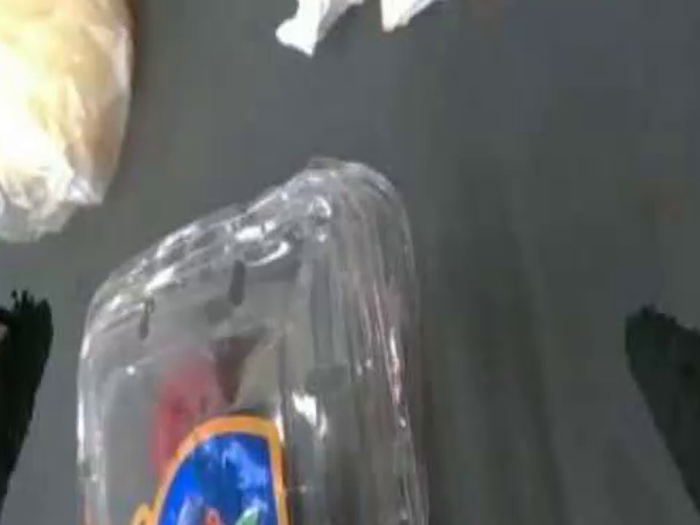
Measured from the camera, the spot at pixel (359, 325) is 14.8 cm away.
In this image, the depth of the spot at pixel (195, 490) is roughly 15.2 cm.
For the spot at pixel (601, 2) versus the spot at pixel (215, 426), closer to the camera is the spot at pixel (215, 426).
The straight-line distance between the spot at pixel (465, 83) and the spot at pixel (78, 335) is 14.8 cm.
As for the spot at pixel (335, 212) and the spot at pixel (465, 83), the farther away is the spot at pixel (465, 83).
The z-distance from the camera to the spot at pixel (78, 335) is 23.9 cm.
